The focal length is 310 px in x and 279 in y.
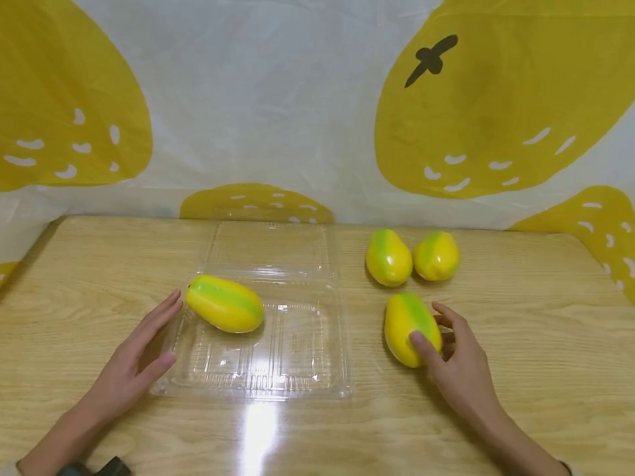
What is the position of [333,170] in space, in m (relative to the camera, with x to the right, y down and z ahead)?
(0.024, -0.113, 0.470)

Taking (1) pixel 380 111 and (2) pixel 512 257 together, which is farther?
(2) pixel 512 257

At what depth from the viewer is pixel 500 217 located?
1.933 feet

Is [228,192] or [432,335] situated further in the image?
[228,192]

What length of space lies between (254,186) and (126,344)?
1.003ft

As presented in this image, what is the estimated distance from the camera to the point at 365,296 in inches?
19.51

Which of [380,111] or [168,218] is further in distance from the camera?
[168,218]

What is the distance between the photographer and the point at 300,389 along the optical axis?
400 millimetres

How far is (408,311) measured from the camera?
0.42 meters

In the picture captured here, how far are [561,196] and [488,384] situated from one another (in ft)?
1.24

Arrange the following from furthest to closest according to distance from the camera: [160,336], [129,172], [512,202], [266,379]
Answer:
[512,202] > [129,172] > [266,379] > [160,336]

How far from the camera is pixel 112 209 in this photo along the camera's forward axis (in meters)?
0.54

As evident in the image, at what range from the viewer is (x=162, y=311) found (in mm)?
379

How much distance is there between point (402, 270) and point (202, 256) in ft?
1.07

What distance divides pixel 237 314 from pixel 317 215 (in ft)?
0.90

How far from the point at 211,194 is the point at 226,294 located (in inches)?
9.25

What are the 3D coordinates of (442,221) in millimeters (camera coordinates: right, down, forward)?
(232, -33, 598)

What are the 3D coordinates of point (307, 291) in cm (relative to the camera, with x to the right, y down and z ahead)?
(-1.7, 9.2, 48.4)

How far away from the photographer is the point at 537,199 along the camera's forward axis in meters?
0.55

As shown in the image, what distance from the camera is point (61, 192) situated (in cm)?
48.9

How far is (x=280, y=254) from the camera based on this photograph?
534 millimetres

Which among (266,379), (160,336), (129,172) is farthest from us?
(129,172)

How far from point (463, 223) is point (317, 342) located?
374 millimetres
